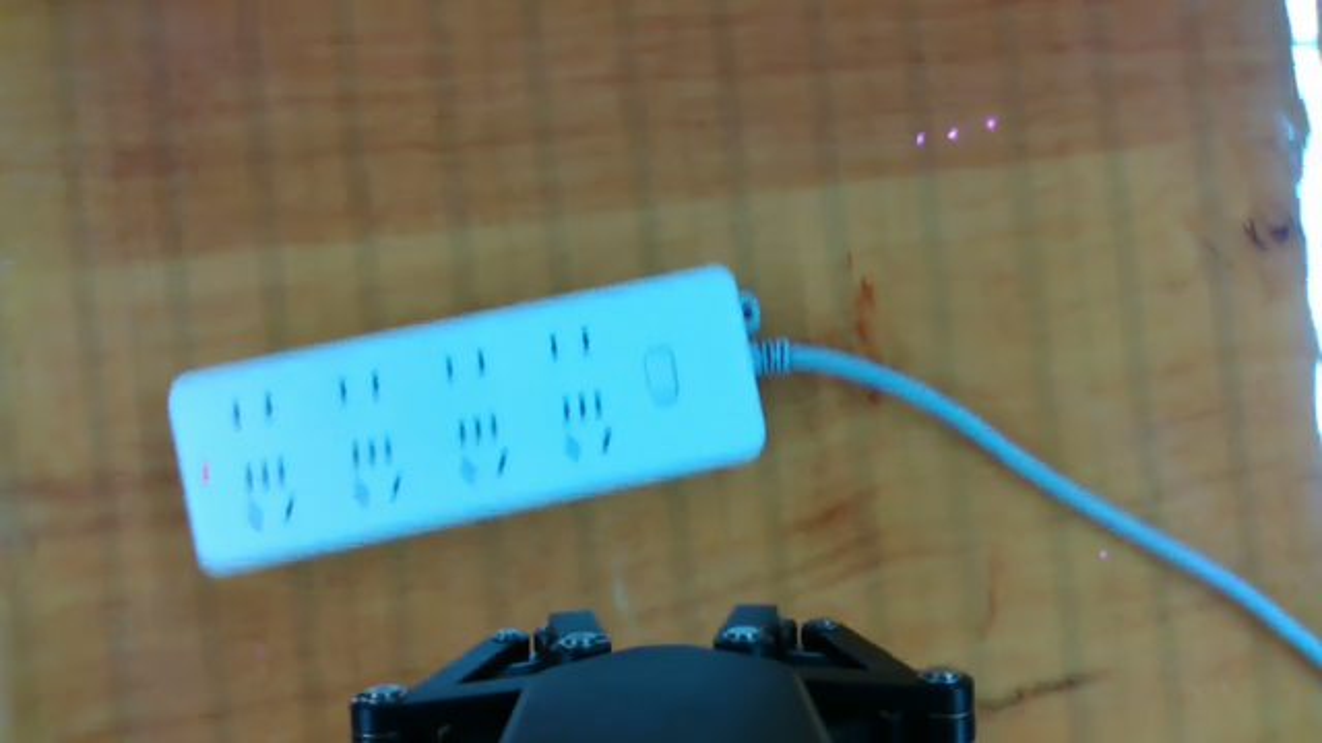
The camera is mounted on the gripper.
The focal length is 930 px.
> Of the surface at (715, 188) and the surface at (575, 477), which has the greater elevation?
It's the surface at (575, 477).
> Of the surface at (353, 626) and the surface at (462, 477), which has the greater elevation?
It's the surface at (462, 477).
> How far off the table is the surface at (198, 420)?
Its height is 28 mm.
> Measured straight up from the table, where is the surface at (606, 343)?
Its height is 26 mm.
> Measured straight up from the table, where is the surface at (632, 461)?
It's 26 mm up.
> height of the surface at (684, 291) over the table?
It's 24 mm up.
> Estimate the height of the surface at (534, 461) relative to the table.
It's 27 mm up.
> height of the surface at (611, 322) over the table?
It's 26 mm up.
